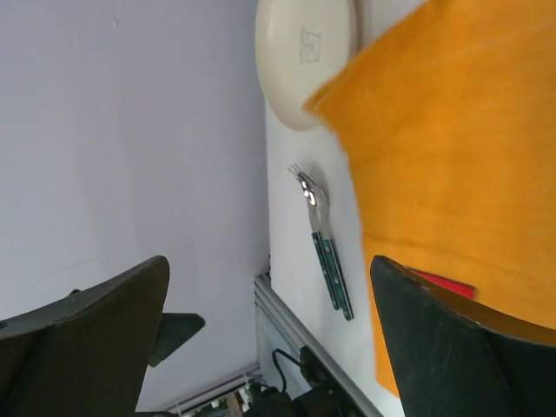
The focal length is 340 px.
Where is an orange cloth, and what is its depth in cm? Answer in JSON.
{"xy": [440, 113], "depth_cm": 27.8}
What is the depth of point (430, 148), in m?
0.295
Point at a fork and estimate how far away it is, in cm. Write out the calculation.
Position in the image: (317, 200)
Endpoints: (303, 171), (352, 318)
Span in pixels = sqrt((352 - 303)^2 + (318 - 171)^2) = 155 px
Physical span ≈ 20.9 cm
Distance from the camera = focal length * physical span / span in pixels = 340 * 20.9 / 155 = 45.8 cm
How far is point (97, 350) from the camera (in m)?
0.088
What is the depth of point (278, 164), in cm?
55.6
